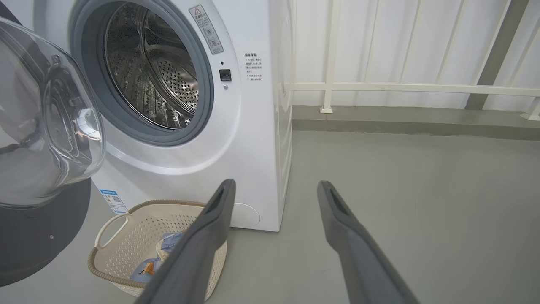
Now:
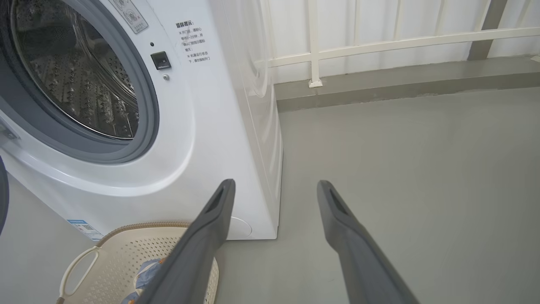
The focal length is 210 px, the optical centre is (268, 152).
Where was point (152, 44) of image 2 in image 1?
[222, 62]
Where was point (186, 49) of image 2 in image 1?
[247, 70]
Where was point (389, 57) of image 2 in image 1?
[394, 96]
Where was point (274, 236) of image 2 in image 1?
[277, 230]
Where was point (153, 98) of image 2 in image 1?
[210, 100]
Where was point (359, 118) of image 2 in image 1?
[361, 146]
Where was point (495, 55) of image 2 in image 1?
[489, 107]
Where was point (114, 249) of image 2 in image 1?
[140, 219]
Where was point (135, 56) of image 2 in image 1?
[207, 68]
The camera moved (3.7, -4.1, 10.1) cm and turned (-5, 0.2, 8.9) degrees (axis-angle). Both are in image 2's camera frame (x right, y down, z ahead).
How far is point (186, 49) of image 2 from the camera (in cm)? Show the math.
Match in image 1: (247, 70)
Lens distortion: small
Corrected for the turn = (247, 70) rotated by (5, -0.2, -8.9) degrees = (231, 53)
Disparity in x = 231 - 186 = 45 px
Pixels from centre = 231 - 268 = -37 px
Depth = (focal length * move right - pixels from centre * move ahead) / disparity = (210 * 3.7 - (-37) * 10.1) / 45 = (777 - (-373.7)) / 45 = 1150.7 / 45 = 25.6 cm
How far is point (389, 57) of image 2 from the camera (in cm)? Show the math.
Match in image 1: (394, 96)
Lens distortion: small
Corrected for the turn = (394, 96) rotated by (5, -0.2, -8.9) degrees = (385, 56)
Disparity in x = 385 - 389 = -4 px, too small to triangulate
Depth ≈ 107.4 cm
